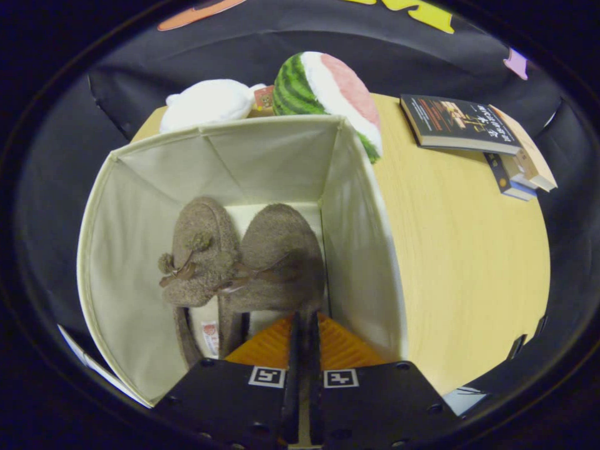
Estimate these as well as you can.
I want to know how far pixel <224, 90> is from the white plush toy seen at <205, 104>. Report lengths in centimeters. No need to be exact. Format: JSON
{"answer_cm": 4}
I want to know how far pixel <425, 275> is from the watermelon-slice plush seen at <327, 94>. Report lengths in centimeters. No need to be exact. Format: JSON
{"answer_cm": 30}
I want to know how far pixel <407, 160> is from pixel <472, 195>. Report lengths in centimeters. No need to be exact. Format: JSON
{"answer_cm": 16}
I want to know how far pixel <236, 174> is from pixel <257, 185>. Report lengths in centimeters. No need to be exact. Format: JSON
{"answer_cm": 3}
